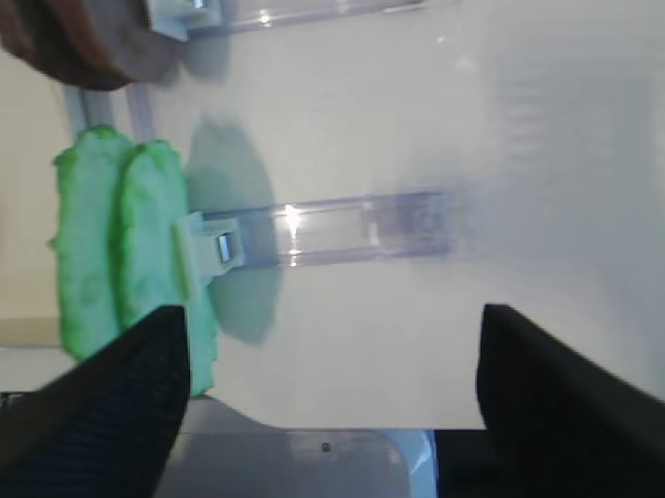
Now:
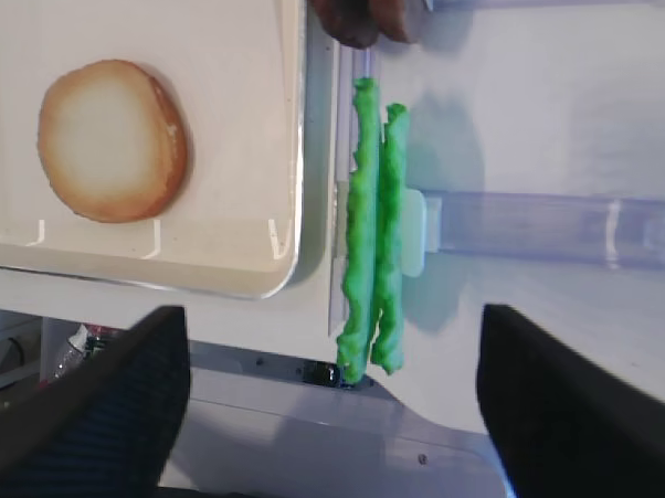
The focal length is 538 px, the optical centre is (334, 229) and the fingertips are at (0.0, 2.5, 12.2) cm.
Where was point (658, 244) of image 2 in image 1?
[428, 232]
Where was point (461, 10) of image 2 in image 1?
[219, 36]
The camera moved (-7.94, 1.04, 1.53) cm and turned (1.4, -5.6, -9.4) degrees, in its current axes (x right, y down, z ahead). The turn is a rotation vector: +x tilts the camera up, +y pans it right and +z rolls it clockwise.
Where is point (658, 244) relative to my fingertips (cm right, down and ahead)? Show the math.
In image 1: (428, 232)
Lens distortion: small
Without the rotation = (428, 232) rotated by (-1.4, 5.6, 9.4) degrees = (480, 265)
Parallax in x = 480 - 658 = -178 px
Pixels from centre = 480 - 334 = 146 px
Depth = (focal length × move right - pixels from centre × move ahead) / parallax = (538 × (-7.94) - 146 × 1.53) / (-178) = (-4271.72 - 223.38) / (-178) = -4495.1 / (-178) = 25.3 cm
Right of the camera ≈ 15.1 cm
Down from the camera ≈ 0.7 cm
Offset = (right, down, depth) - fingertips = (15.1, 0.7, 25.3) - (0.0, 2.5, 12.2) = (15.1, -1.8, 13.1) cm
Between the fingers? no
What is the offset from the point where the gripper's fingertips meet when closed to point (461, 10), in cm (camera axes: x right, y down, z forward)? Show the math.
In image 1: (219, 36)
Lens distortion: small
Without the rotation = (219, 36) rotated by (-1.4, 5.6, 9.4) degrees = (305, 42)
Parallax in x = 305 - 461 = -156 px
Pixels from centre = 305 - 334 = -29 px
Depth = (focal length × move right - pixels from centre × move ahead) / parallax = (538 × (-7.94) - (-29) × 1.53) / (-156) = (-4271.72 - (-44.37)) / (-156) = -4227.35 / (-156) = 27.1 cm
Right of the camera ≈ 6.3 cm
Down from the camera ≈ -10.9 cm
Offset = (right, down, depth) - fingertips = (6.3, -10.9, 27.1) - (0.0, 2.5, 12.2) = (6.3, -13.4, 14.9) cm
Between the fingers? no
